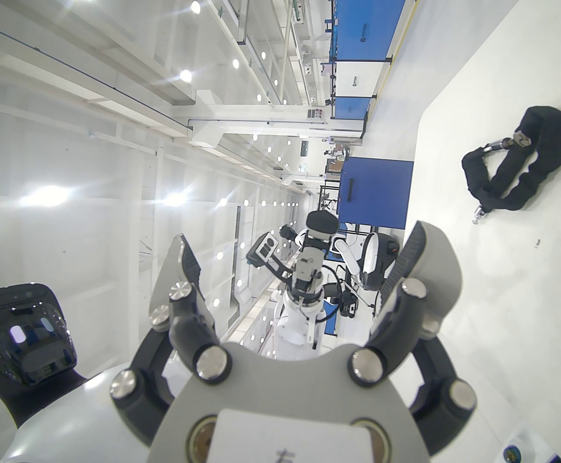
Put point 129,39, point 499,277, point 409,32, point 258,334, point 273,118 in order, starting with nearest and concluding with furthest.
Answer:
1. point 499,277
2. point 129,39
3. point 409,32
4. point 273,118
5. point 258,334

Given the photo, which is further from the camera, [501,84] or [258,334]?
[258,334]

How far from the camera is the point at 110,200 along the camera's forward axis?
9.323ft

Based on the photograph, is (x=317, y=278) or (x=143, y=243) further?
(x=143, y=243)

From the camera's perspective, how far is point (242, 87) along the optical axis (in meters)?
4.838

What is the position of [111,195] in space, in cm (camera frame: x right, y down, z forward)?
(-250.8, -40.7, 285.9)

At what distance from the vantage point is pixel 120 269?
301.6 cm

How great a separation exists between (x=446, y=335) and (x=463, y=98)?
0.509 m

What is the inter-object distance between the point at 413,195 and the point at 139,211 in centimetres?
365.7

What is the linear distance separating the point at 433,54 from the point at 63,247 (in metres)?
4.832

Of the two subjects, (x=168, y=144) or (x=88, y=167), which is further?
(x=168, y=144)

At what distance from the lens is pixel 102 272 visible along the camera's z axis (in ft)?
9.240

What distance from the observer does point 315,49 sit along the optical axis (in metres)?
5.217

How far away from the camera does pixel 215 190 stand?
15.430ft

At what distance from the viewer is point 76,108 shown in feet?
7.778

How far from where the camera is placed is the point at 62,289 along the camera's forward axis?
239.5 centimetres

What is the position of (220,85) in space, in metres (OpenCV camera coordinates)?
(-1.364, -2.880, 4.237)

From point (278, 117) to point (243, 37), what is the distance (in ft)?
5.911

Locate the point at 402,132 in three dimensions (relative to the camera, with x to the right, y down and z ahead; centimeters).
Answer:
(158.6, -123.7, 282.0)

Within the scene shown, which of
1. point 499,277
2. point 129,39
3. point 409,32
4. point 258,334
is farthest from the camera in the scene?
point 258,334

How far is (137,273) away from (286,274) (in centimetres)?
368.5

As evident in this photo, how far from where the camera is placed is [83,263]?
2599 mm

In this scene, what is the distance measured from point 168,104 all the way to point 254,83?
7.942 ft
